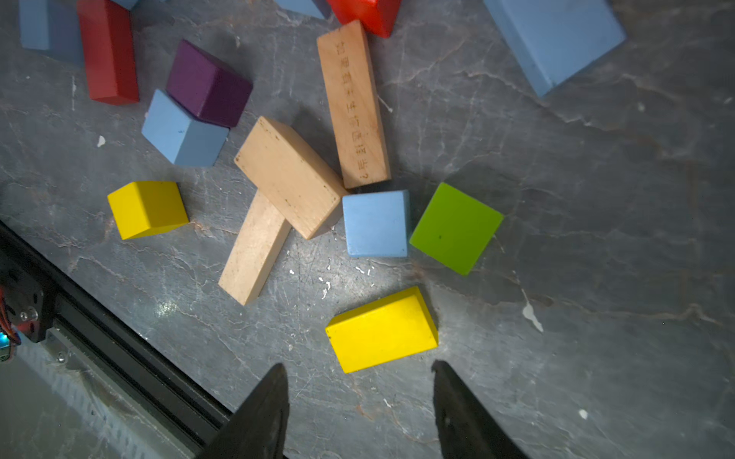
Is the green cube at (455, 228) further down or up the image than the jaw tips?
up
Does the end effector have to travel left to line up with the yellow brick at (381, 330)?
no
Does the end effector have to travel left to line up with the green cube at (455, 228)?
no
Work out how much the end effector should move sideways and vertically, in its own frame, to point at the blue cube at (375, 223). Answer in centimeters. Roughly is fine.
right 1 cm; up 3 cm
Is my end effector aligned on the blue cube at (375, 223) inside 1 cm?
no
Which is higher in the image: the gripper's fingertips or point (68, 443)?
the gripper's fingertips
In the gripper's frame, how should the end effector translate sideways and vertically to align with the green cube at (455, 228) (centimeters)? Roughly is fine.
right 4 cm; up 4 cm
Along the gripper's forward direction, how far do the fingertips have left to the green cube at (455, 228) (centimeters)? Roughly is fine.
approximately 4 cm
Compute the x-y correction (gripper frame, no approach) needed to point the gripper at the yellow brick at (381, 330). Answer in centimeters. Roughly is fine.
right 1 cm; down 3 cm
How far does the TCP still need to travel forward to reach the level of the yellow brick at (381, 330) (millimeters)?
approximately 45 mm
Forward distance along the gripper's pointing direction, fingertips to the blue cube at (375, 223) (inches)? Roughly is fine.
approximately 2 in
